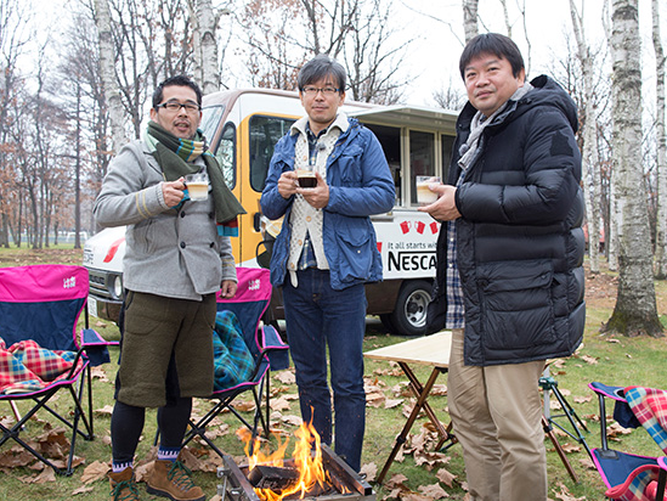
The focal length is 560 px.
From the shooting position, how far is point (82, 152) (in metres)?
36.0

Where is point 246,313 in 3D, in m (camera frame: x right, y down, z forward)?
(-0.56, 0.40, 3.62)

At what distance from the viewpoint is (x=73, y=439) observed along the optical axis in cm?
309

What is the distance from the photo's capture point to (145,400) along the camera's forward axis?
2.46 m

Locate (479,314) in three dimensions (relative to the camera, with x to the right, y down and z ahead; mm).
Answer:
(522, 228, 1953)

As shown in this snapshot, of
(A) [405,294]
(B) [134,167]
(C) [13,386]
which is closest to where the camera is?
(B) [134,167]

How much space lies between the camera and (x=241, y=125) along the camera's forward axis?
5.92 metres

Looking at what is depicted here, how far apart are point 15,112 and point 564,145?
33.7 meters

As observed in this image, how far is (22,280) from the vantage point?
12.0ft

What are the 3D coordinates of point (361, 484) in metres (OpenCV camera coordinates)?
(0.10, 0.80, 1.91)

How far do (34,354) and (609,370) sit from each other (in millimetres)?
4617

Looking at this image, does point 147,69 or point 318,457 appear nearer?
point 318,457

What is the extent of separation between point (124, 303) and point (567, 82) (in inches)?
802

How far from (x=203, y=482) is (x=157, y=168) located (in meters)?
1.63

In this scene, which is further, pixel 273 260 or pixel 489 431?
pixel 273 260

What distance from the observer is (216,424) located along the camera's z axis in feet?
12.4

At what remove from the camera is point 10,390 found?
9.65 ft

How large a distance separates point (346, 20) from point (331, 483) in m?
14.8

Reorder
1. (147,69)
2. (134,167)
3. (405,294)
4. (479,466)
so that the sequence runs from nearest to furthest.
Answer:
(479,466) < (134,167) < (405,294) < (147,69)

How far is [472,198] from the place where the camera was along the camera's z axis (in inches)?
74.7

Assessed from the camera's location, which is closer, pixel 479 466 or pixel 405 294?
pixel 479 466

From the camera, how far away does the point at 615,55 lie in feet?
20.8

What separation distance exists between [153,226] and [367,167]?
1.00 meters
